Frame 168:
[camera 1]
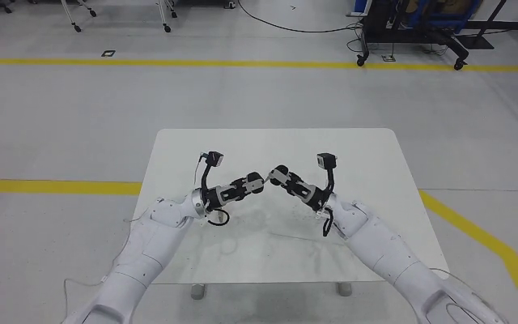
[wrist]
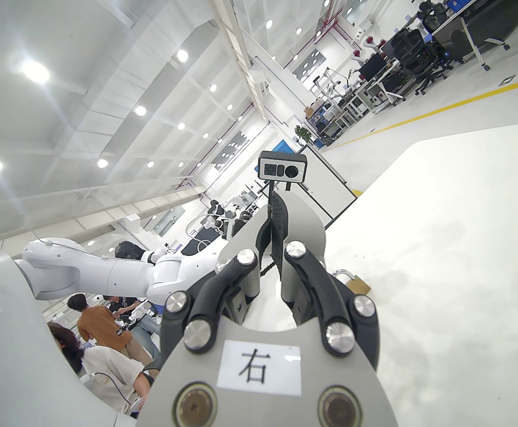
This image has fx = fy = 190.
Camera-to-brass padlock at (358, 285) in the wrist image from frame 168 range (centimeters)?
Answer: 30.3 centimetres
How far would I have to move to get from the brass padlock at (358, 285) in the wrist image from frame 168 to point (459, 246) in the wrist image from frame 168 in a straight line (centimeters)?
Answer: 14.4 centimetres
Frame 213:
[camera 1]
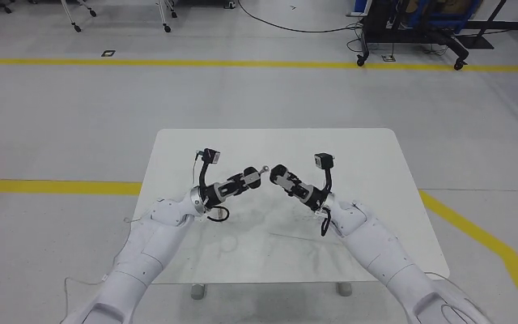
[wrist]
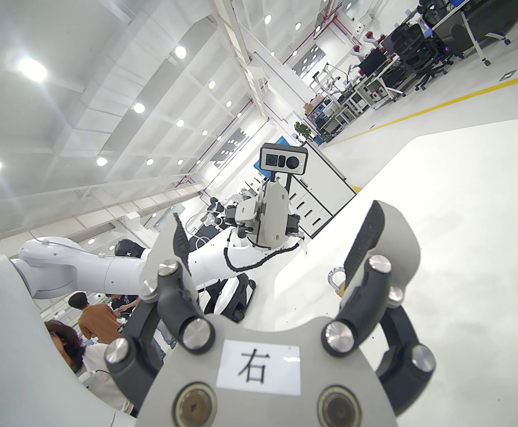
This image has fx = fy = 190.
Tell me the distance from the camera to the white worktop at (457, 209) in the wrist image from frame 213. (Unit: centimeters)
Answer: 27.6 centimetres
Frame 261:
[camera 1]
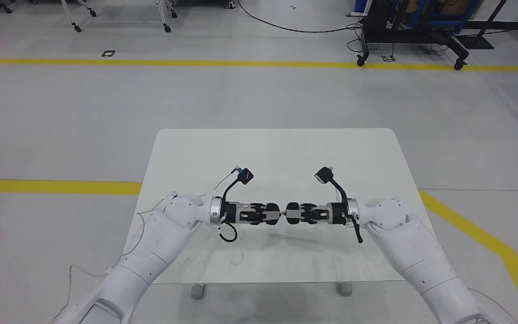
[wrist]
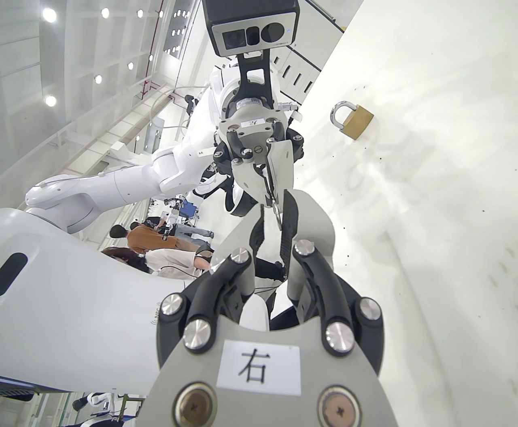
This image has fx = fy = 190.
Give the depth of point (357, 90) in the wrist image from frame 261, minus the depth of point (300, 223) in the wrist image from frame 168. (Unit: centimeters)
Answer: 24.0 centimetres
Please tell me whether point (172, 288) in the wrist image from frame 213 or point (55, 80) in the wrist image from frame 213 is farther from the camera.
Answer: Point (55, 80) in the wrist image from frame 213
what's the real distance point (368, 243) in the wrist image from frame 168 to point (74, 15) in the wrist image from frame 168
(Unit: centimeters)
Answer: 341.1 centimetres
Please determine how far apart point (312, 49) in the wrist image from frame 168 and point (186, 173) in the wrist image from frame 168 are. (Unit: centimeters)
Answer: 519.8 centimetres
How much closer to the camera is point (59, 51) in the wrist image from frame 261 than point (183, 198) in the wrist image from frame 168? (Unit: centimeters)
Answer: 326.2 centimetres
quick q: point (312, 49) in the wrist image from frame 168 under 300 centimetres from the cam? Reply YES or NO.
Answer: NO
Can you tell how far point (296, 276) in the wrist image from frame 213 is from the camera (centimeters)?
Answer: 54.5 centimetres
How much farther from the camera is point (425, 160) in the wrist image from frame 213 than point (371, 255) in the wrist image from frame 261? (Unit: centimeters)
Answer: 19.9 centimetres
